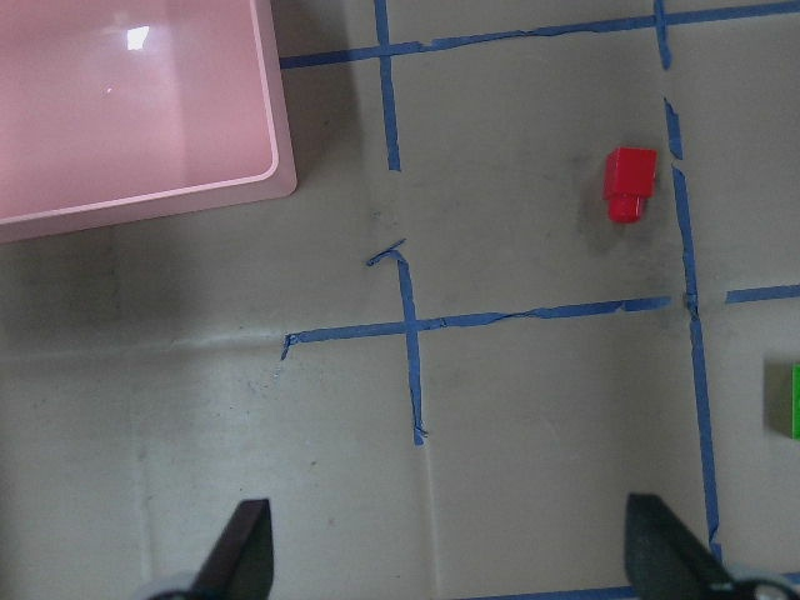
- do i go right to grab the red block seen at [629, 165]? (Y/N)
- Y.
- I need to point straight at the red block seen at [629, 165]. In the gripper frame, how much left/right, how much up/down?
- You'd move 16.7 centimetres to the right and 13.0 centimetres up.
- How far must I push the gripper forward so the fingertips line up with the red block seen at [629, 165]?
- I'd say 31.7 centimetres.
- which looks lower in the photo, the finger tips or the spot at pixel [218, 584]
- In the photo, the spot at pixel [218, 584] appears lower than the finger tips.
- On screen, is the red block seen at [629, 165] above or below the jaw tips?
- In the image, the red block seen at [629, 165] is above the jaw tips.
